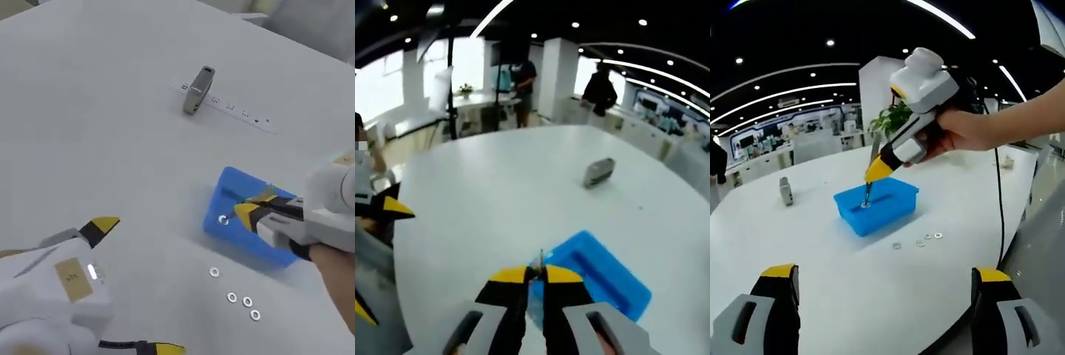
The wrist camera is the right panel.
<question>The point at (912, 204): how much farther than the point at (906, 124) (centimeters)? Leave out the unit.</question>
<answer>12.8</answer>
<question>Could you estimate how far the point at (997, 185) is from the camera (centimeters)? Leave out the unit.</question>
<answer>46.0</answer>
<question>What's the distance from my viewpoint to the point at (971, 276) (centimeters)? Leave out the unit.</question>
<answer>17.9</answer>
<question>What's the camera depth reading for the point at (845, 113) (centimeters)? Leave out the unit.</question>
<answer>523.6</answer>
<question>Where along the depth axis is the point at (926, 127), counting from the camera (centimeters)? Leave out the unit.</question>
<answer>18.0</answer>
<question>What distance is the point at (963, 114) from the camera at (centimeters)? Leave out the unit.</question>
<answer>16.7</answer>
